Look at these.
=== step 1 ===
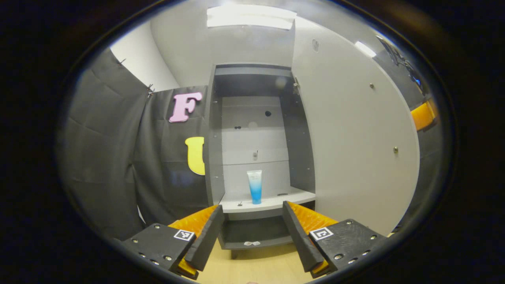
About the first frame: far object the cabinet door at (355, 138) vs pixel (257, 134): Pixel (257, 134)
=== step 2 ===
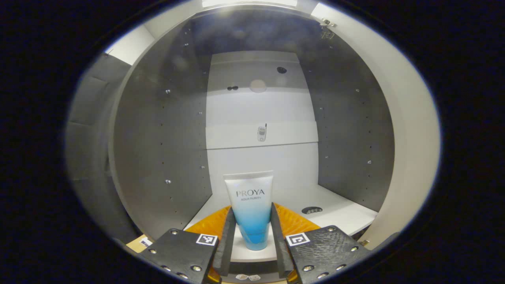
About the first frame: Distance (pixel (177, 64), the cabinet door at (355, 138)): 288.3 centimeters
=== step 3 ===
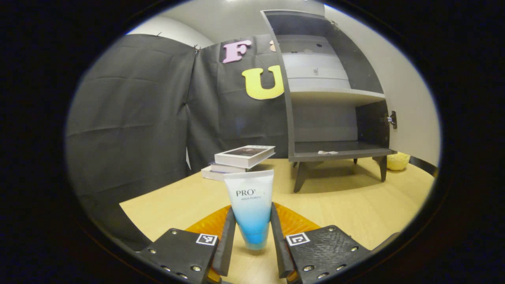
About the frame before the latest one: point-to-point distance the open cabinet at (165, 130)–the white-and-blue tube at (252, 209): 19.2 centimeters
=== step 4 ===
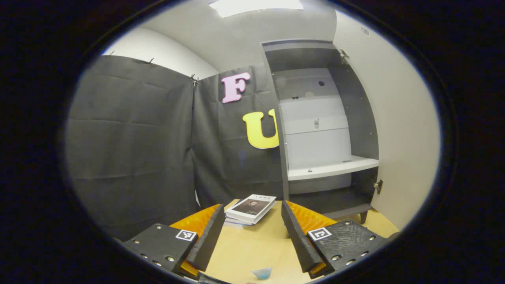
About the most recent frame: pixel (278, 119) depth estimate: 37.9 centimeters
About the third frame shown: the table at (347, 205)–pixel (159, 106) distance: 120.8 centimeters
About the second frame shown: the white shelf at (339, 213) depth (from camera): 18.2 centimeters
